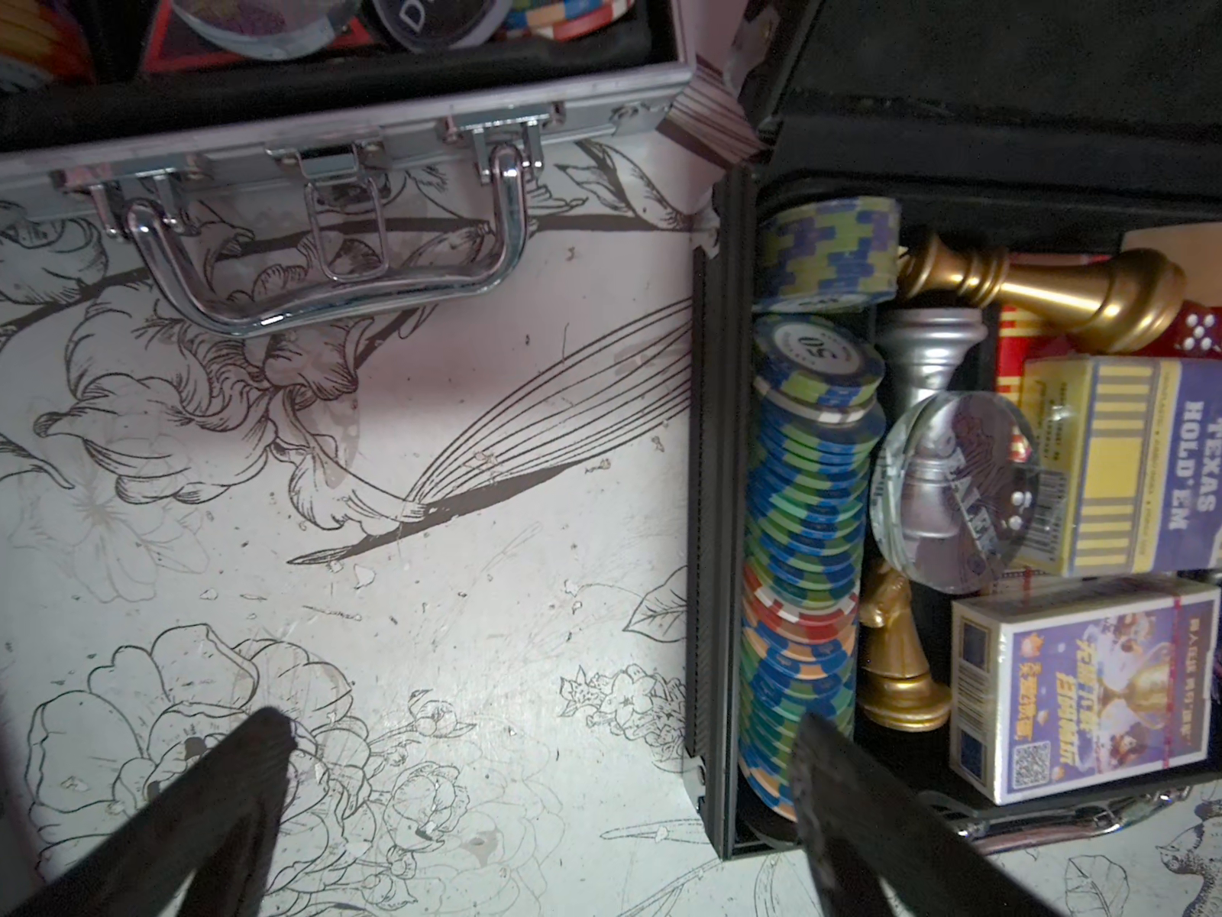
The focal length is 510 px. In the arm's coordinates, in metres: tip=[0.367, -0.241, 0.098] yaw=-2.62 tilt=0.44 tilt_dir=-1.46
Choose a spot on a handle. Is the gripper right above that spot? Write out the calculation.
Handle: at (369, 294)
Spot straight below the gripper: (496, 586)
Gap right in the image: about -0.039 m
Gap up in the image: about 0.089 m
Image right, in the arm's axes = (cos(yaw), sin(yaw)) = (cos(-2.62), sin(-2.62)) = (-0.867, -0.498)
Image up, in the arm's axes = (-sin(yaw), cos(yaw)) = (0.498, -0.867)
Move = gap right * image right + gap up * image up = -0.039 * (-0.867, -0.498) + 0.089 * (0.498, -0.867) = (0.078, -0.058) m
Target = tip + move = (0.367, -0.241) + (0.078, -0.058) = (0.445, -0.299) m
Distance to move = sqrt(0.078^2 + (-0.058)^2) = 0.097 m
Lined up (within 0.02 m)? 0.097 >= 0.02, so no
